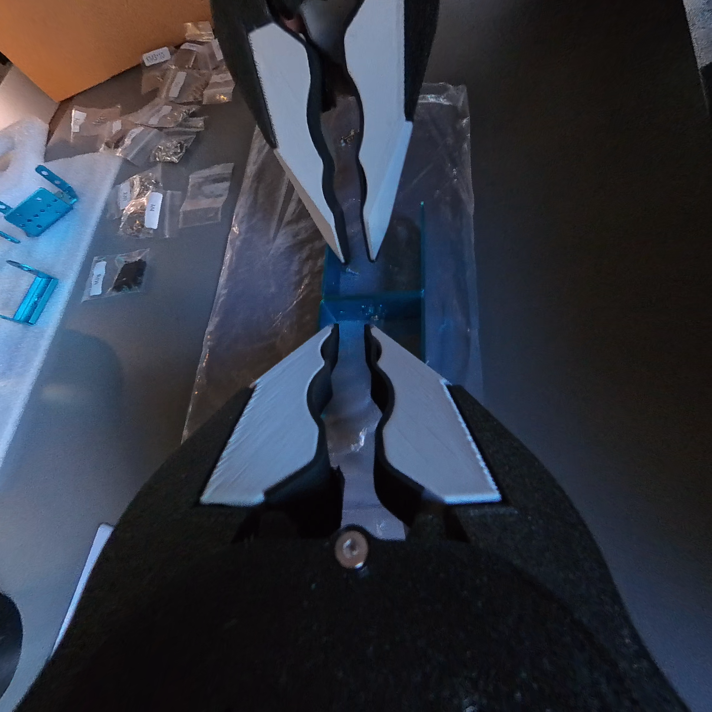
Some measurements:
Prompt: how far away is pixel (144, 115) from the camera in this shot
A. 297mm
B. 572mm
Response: A.

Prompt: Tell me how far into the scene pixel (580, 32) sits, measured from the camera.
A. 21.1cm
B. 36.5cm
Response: A.

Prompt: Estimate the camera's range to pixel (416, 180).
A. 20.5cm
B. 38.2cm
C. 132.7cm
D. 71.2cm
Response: A.

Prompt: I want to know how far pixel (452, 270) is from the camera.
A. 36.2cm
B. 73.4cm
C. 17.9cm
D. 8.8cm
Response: C.

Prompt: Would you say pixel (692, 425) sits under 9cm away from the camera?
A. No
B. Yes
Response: A.

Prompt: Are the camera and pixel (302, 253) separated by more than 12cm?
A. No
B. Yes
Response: B.

